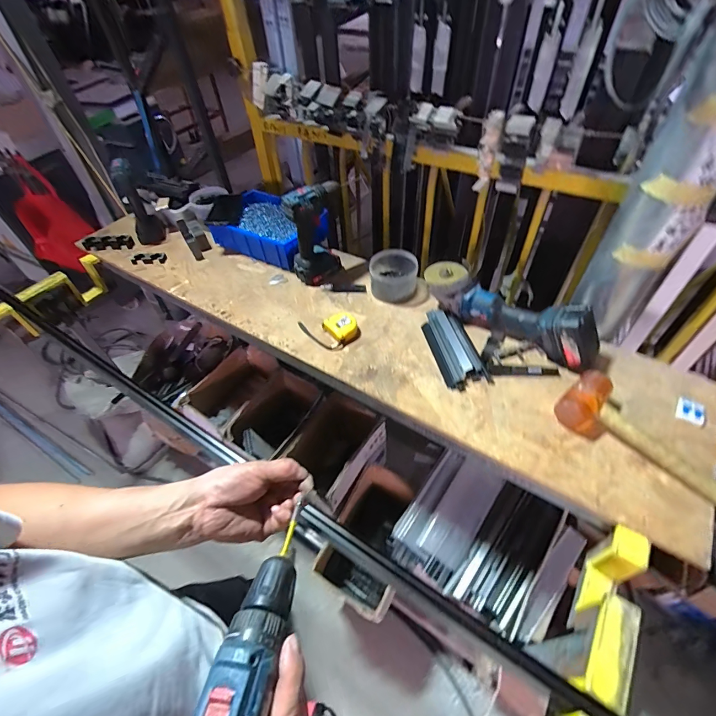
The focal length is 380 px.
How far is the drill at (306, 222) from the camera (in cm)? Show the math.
Edges: (307, 185), (325, 283)
Physical size ~ 23.8 cm
Size in pixels = sqrt((325 - 307)**2 + (283 - 185)**2) = 100 px
Distance = focal length * physical size / size in pixels = 380 * 23.8 / 100 = 90.4 cm
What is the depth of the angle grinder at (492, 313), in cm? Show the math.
Edges: (431, 288), (597, 362)
Physical size ~ 37.7 cm
Size in pixels = sqrt((597 - 431)**2 + (362 - 288)**2) = 182 px
Distance = focal length * physical size / size in pixels = 380 * 37.7 / 182 = 78.7 cm
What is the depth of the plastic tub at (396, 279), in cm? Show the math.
Edges: (393, 248), (393, 304)
Physical size ~ 13.3 cm
Size in pixels = 304 - 248 = 56 px
Distance = focal length * physical size / size in pixels = 380 * 13.3 / 56 = 90.2 cm
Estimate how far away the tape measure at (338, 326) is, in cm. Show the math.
Edges: (332, 315), (351, 342)
Physical size ~ 7.4 cm
Size in pixels = sqrt((351 - 332)**2 + (342 - 315)**2) = 33 px
Distance = focal length * physical size / size in pixels = 380 * 7.4 / 33 = 85.2 cm
